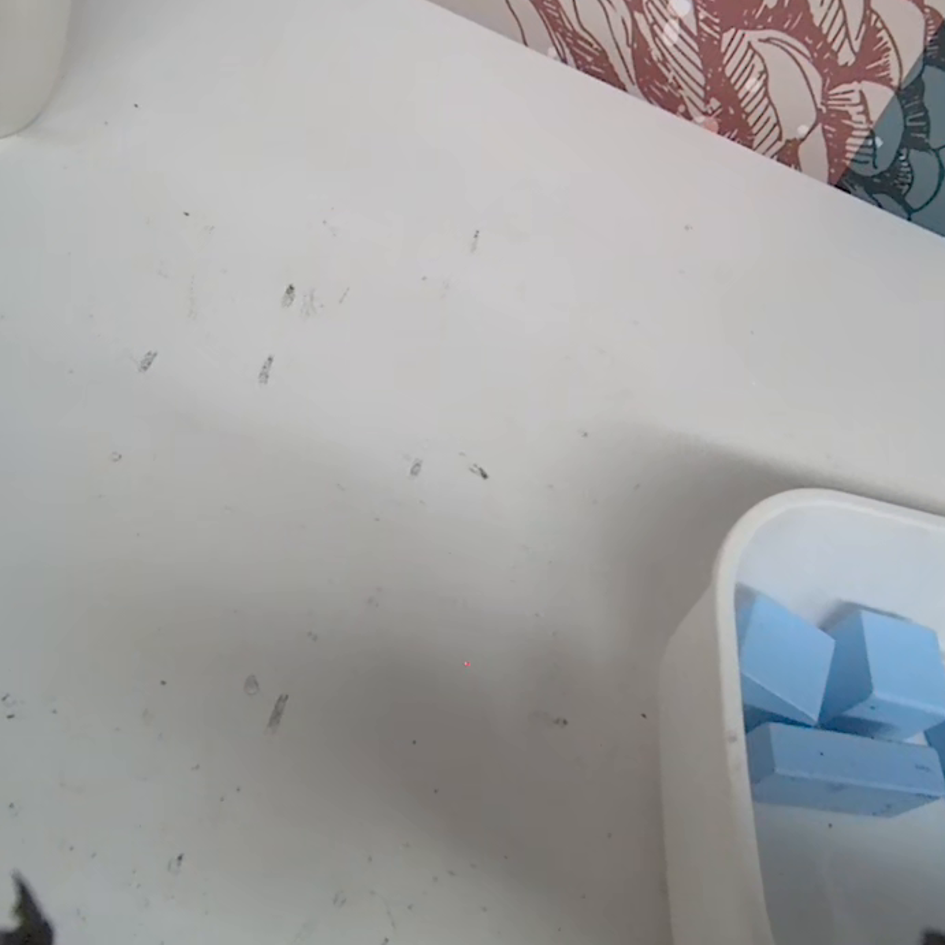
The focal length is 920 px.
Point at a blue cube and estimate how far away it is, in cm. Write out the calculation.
Position in the image: (787, 651)
Opposite edges: (785, 609), (785, 721)
Size in the image = 721 - 609 = 112 px
True size ≈ 3.3 cm
Depth = focal length · true size / size in the image = 920 · 3.3 / 112 = 27.1 cm
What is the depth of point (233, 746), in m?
0.260
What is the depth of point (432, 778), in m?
0.272
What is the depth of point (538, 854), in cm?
27.0
